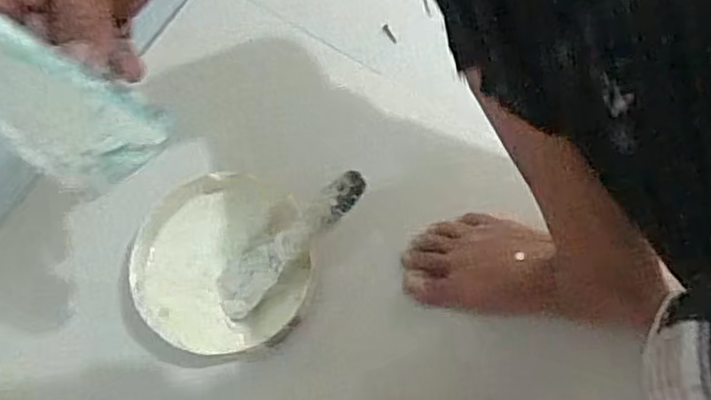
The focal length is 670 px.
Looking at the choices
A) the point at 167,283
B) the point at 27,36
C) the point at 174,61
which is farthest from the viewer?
the point at 174,61

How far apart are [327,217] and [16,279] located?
0.340m

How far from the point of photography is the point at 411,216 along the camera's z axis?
783 mm

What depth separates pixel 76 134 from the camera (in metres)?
0.331

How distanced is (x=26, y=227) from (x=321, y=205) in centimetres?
32.7

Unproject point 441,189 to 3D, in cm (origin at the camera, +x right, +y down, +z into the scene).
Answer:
(10.0, -1.2, 78.3)

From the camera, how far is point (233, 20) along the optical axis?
75.9 centimetres

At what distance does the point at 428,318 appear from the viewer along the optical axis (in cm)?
75.8

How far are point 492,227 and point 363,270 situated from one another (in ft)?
0.538

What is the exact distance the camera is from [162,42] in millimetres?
743

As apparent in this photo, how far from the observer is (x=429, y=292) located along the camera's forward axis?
0.676m

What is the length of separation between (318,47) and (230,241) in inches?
9.98

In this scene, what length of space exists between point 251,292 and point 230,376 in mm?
104

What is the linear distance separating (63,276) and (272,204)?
0.747 feet

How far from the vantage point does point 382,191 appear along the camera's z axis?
784 mm

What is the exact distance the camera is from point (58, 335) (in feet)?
2.238

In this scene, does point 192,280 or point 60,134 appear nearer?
point 60,134

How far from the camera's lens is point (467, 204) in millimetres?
775

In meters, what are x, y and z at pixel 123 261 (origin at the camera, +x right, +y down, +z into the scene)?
(-0.243, 0.064, 0.703)

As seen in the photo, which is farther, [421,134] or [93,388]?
[421,134]

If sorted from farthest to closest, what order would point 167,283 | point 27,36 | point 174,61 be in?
point 174,61
point 167,283
point 27,36

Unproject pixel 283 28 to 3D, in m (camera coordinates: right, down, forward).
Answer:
(-0.083, -0.198, 0.774)
